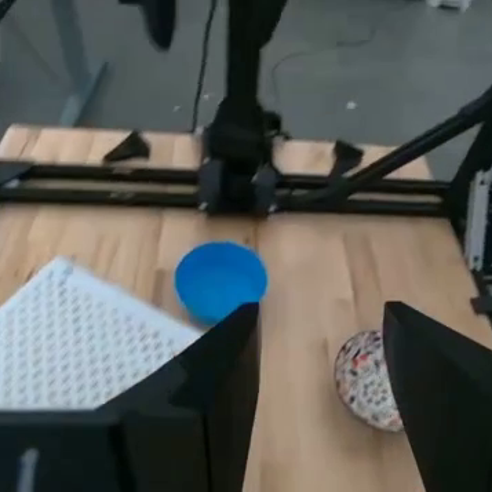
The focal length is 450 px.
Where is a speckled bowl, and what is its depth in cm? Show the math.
Position in the image: (359, 367)
Edges: (353, 337), (374, 427)
Span in the image = √((374 − 353)² + (427 − 337)²) = 92 px
Physical span ≈ 10.2 cm
Distance from the camera = focal length × physical span ÷ span in the image = 450 × 10.2 ÷ 92 = 49.9 cm
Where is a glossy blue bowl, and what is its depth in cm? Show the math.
Position in the image: (221, 279)
Edges: (179, 299), (259, 257)
Span in the image = √((259 − 179)² + (299 − 257)²) = 90 px
Physical span ≈ 11.9 cm
Distance from the camera = focal length × physical span ÷ span in the image = 450 × 11.9 ÷ 90 = 59.5 cm
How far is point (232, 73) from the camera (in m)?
0.536
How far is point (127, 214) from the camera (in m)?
0.682
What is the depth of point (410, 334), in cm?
8.8
